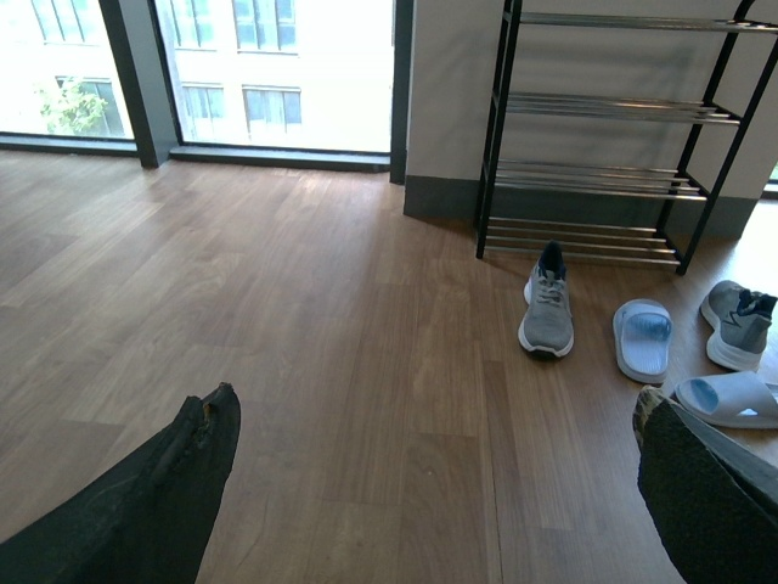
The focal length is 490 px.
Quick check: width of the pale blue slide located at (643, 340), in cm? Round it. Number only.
10
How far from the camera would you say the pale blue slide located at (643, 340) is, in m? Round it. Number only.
0.86
